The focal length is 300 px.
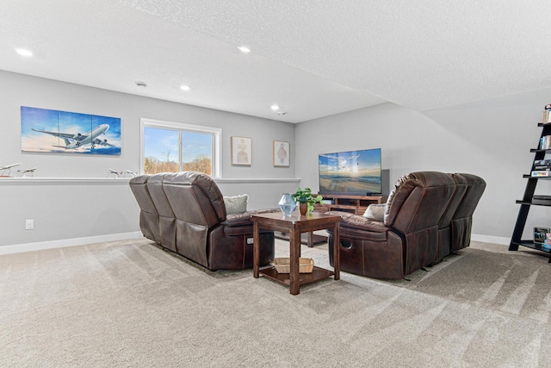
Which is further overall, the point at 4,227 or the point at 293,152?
the point at 293,152

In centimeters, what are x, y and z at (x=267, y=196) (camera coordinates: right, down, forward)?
(-18, 29, 668)

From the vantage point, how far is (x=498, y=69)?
3.18m

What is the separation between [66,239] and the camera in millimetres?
4223

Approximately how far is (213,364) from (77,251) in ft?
10.9

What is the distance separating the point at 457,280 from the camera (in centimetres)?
265

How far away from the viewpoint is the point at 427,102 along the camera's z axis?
447 cm

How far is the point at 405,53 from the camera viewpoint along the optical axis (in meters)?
2.81

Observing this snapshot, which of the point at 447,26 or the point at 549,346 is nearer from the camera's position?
the point at 549,346

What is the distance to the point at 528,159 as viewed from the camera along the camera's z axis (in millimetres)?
4023

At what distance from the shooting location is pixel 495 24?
7.52 ft

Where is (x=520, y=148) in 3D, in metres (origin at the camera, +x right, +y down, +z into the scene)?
(3.33, -0.48, 4.08)

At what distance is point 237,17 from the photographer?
220cm

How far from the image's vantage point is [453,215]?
3.31 metres

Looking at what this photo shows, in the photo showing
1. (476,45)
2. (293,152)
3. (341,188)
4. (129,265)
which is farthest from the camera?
(293,152)

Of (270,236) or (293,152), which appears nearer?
(270,236)

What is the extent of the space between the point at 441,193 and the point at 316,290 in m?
1.38

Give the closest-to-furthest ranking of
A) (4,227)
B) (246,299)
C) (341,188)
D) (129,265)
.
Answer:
(246,299) → (129,265) → (4,227) → (341,188)

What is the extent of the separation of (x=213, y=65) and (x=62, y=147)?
251 cm

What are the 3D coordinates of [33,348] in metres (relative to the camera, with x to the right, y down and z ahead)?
(-1.29, 0.87, 1.60)

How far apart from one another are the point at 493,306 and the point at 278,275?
158cm

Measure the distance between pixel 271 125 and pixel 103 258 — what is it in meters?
4.48

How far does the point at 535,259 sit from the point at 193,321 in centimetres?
373
